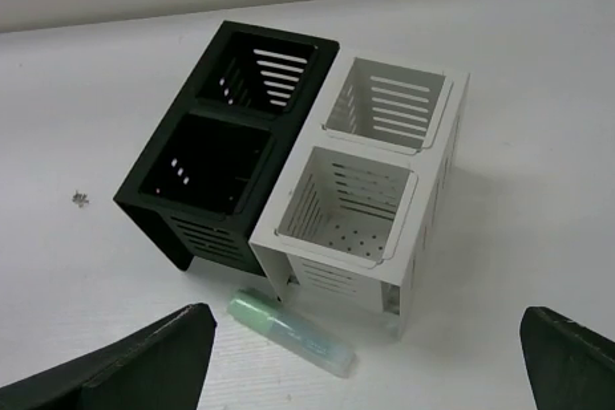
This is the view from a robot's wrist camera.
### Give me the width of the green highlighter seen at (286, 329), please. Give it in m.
0.028

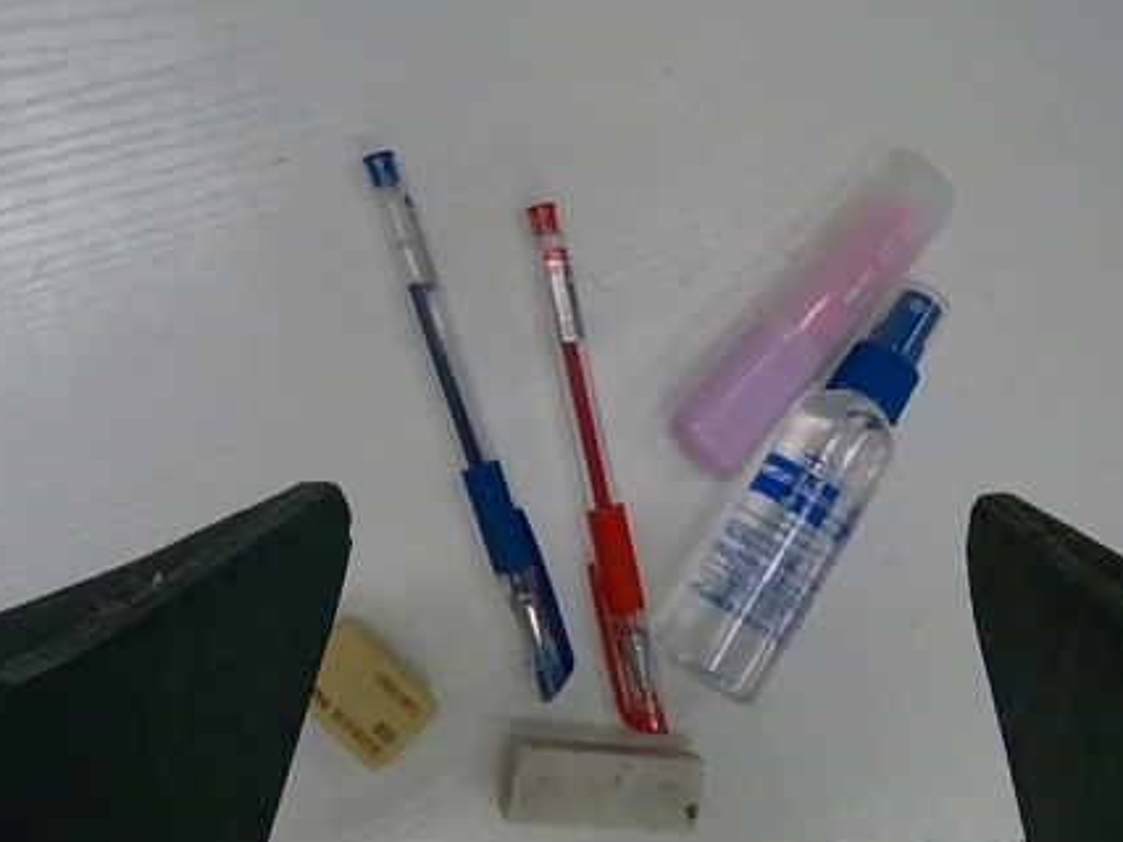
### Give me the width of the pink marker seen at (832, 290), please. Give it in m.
0.028

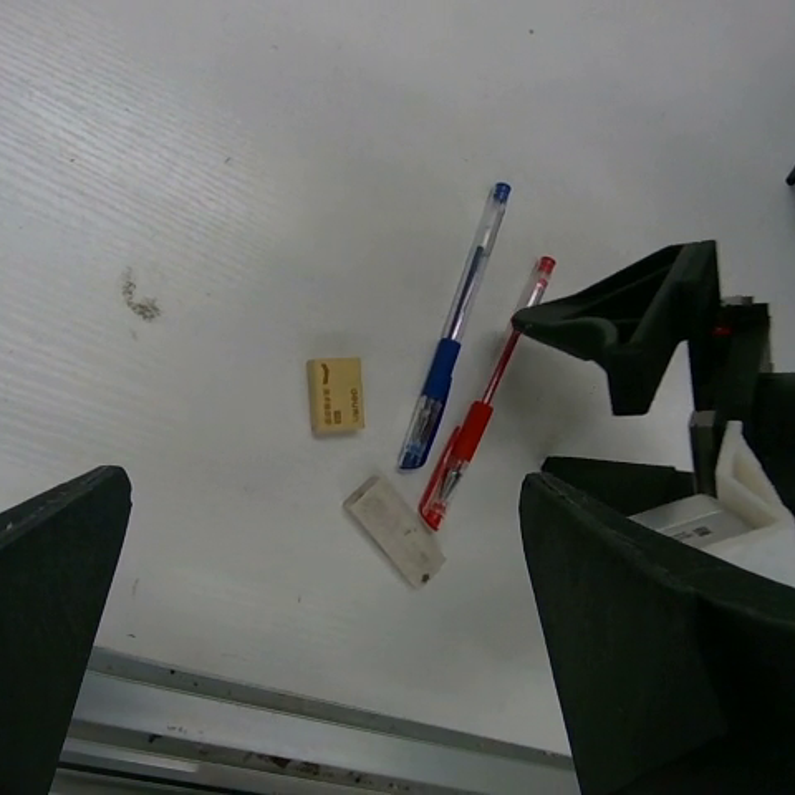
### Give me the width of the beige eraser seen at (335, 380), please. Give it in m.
0.023

